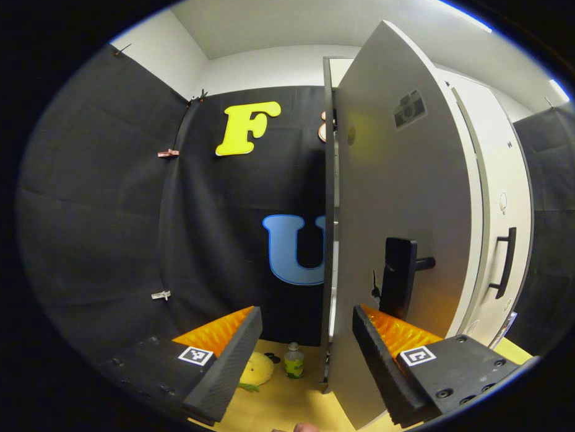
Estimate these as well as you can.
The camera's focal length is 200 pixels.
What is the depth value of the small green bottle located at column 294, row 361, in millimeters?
483 mm

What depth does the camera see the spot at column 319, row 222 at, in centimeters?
79.6 cm

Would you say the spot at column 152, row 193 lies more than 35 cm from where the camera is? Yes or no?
yes

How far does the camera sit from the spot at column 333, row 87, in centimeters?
36.5 cm

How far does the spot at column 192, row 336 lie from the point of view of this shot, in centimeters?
8.9 cm

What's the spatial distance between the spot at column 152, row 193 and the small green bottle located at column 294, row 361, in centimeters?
92.6 cm

